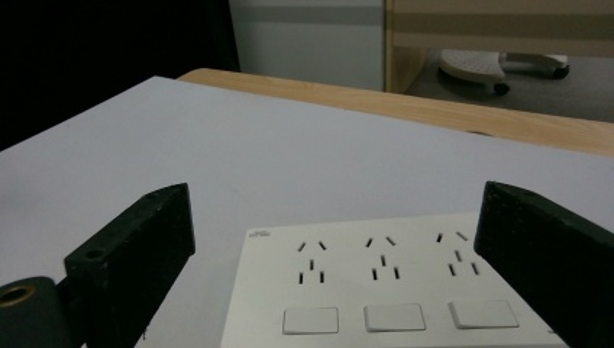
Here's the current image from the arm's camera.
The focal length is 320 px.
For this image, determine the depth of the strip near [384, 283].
7.0 inches
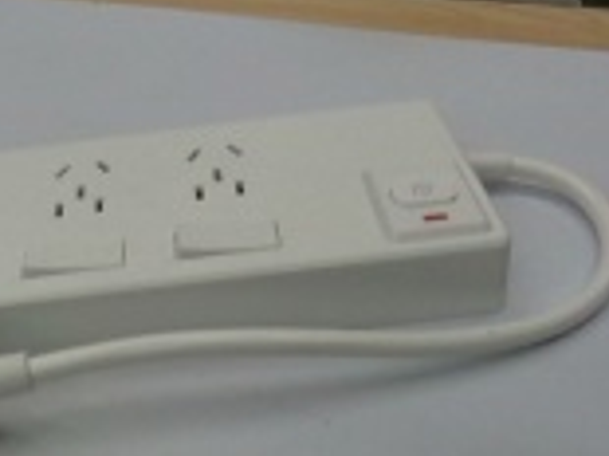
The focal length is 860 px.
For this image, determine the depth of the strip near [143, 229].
9.8 inches
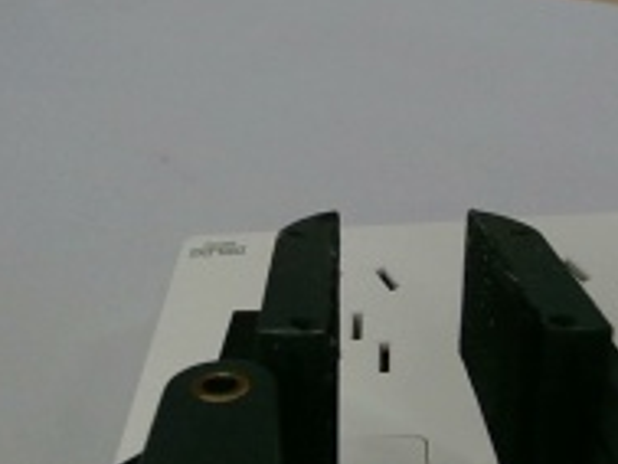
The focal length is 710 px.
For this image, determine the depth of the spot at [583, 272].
6.3 inches
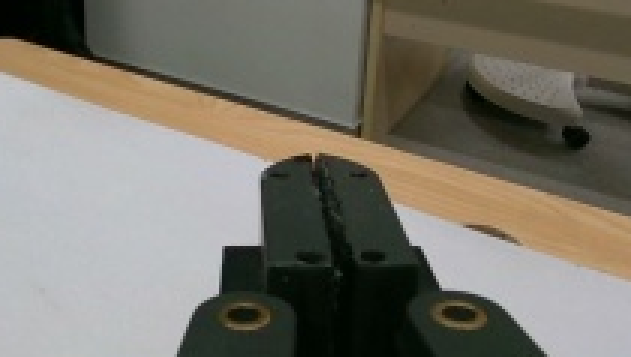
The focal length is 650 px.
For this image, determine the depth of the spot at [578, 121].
69.4 inches
